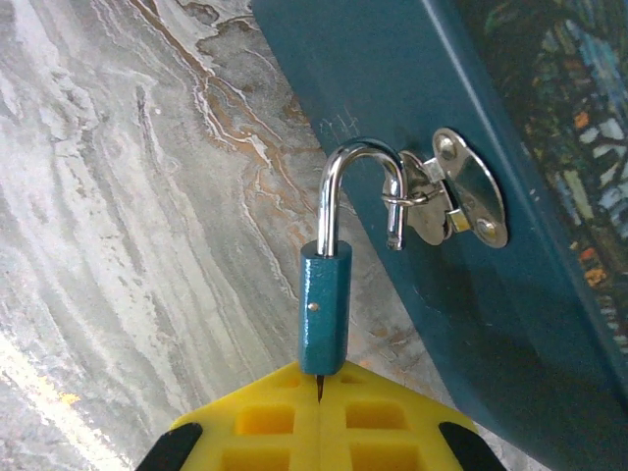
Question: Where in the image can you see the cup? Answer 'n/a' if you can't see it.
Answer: n/a

